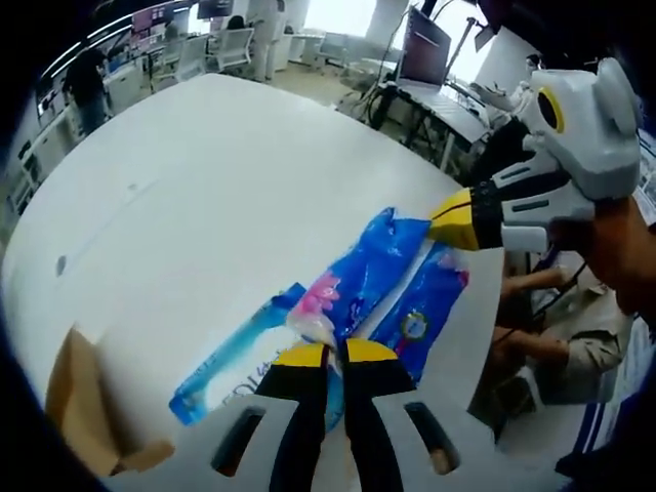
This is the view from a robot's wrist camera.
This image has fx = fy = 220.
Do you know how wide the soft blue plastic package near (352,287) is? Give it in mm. 34
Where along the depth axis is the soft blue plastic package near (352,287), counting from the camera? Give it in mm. 119
